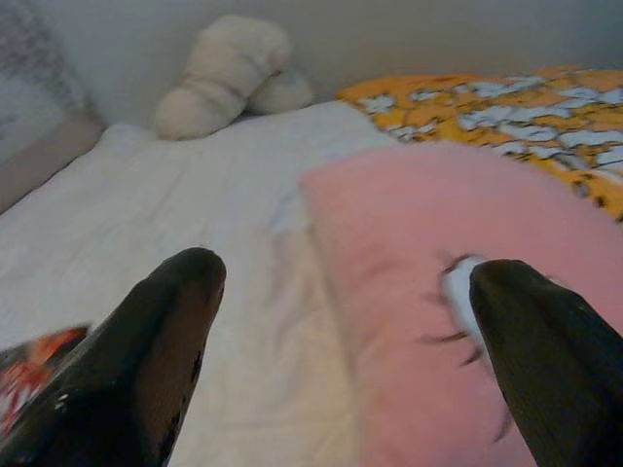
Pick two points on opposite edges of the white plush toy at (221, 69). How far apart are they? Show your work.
Physical size ≈ 22.4 cm
Endpoints: (208, 26), (235, 116)
Size in the image = √((235 − 208)² + (116 − 26)²) = 94 px
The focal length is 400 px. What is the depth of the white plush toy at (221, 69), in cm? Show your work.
Distance from the camera = focal length × physical size / size in the image = 400 × 22.4 / 94 = 95.3 cm
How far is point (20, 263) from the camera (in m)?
0.546
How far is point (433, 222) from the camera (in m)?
0.269
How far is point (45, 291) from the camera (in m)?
0.478
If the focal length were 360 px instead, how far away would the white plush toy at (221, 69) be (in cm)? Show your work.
Distance from the camera = focal length × physical size / size in the image = 360 × 22.4 / 94 = 85.8 cm
